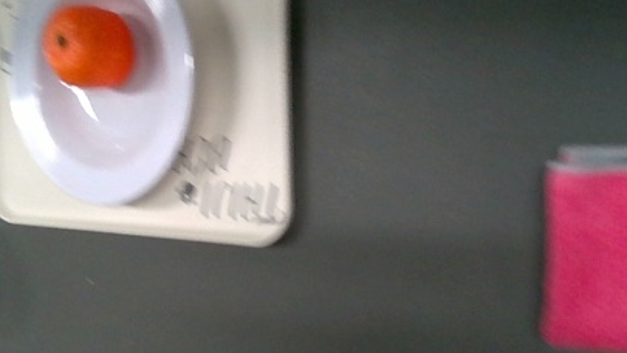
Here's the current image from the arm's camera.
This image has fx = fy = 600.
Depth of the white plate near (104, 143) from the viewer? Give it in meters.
From the viewpoint of this photo, the white plate near (104, 143) is 0.555 m away.
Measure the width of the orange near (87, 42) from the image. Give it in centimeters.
The orange near (87, 42) has a width of 7.4 cm.
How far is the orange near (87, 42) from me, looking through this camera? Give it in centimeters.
The depth of the orange near (87, 42) is 47.4 cm.
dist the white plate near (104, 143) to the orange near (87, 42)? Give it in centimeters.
Measured point to point, the white plate near (104, 143) and the orange near (87, 42) are 10.6 cm apart.
